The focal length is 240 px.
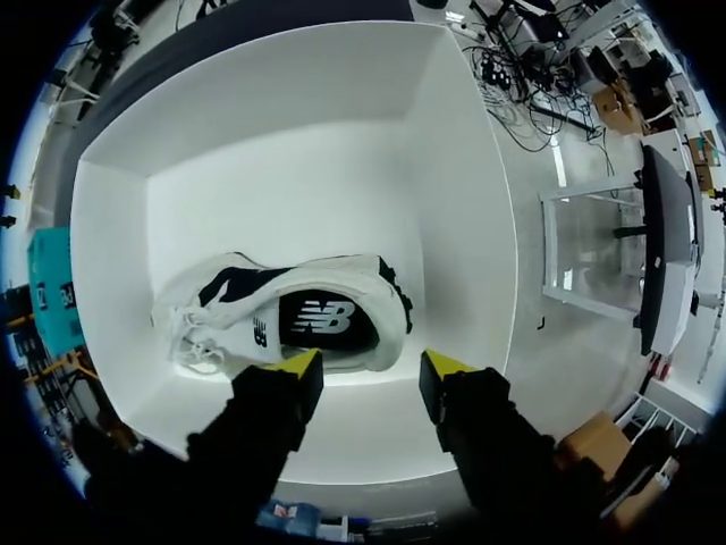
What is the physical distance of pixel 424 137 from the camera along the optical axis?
0.608 ft

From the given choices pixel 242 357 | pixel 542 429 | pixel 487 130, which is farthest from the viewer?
pixel 542 429

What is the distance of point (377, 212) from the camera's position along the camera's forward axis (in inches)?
9.25

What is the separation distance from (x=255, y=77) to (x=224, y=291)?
0.175 m

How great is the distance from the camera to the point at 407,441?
0.522 ft

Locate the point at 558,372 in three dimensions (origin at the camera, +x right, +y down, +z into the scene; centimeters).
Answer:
(128.2, 74.6, 113.2)

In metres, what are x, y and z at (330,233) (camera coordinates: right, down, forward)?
(-0.041, -0.031, 0.235)

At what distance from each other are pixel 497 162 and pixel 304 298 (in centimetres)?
17.7

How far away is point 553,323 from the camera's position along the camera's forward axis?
42.71 inches

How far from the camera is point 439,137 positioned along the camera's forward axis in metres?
0.155

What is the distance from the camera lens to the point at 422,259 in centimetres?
24.0

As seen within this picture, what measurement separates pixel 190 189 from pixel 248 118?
0.404 ft

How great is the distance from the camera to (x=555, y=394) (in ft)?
3.797

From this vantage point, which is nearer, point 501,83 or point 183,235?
point 183,235

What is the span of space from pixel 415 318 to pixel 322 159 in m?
0.193

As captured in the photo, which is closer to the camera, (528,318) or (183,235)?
(183,235)

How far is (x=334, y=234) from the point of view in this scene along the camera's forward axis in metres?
0.235

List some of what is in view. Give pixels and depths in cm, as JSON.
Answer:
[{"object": "sneaker", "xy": [285, 324], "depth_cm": 20.1}, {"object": "white shoebox", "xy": [454, 170], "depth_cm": 14.4}]
